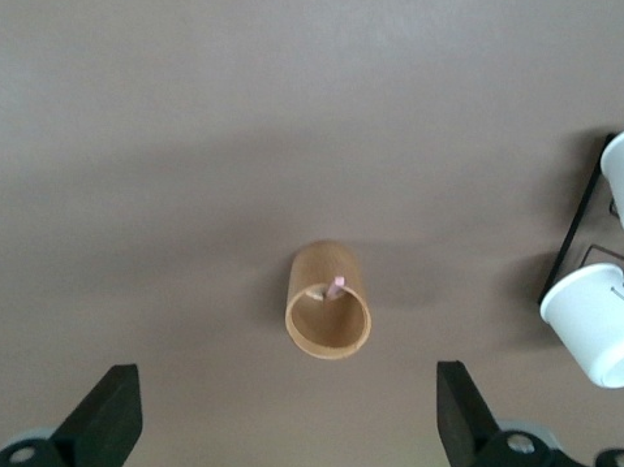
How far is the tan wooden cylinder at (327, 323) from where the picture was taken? ~0.538 m
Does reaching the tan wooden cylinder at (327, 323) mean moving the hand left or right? Right
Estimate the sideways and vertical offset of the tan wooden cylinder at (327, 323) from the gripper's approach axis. Right by 0.018 m; down by 0.130 m
